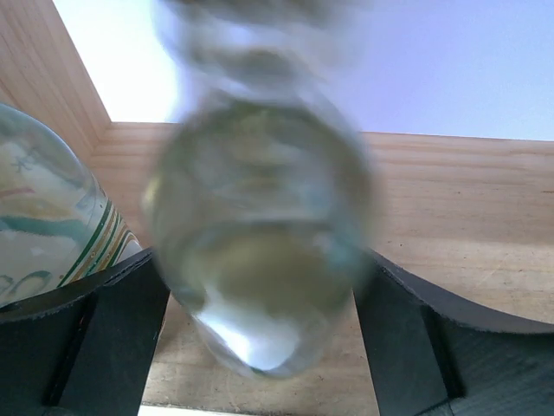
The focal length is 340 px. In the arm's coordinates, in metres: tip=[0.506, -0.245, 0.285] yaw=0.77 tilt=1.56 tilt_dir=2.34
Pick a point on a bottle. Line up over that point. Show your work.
Bottle: at (260, 255)
Spot straight below the gripper: (262, 297)
Gap right in the picture: about 0.000 m
Gap up in the picture: about -0.023 m, ignoring height (the point only appears above the landing spot because of the viewpoint)
Picture right, in the arm's axes = (cos(yaw), sin(yaw)) = (cos(0.77), sin(0.77)) = (0.718, 0.696)
Picture up, in the arm's axes = (-sin(yaw), cos(yaw)) = (-0.696, 0.718)
Move = gap right * picture right + gap up * picture up = 0.000 * (0.718, 0.696) + (-0.023) * (-0.696, 0.718) = (0.016, -0.017) m
New position = tip + move = (0.506, -0.245) + (0.016, -0.017) = (0.522, -0.262) m
Length of the move = sqrt(0.016^2 + (-0.017)^2) = 0.023 m
Already lined up (within 0.02 m)? 0.023 >= 0.02, so no
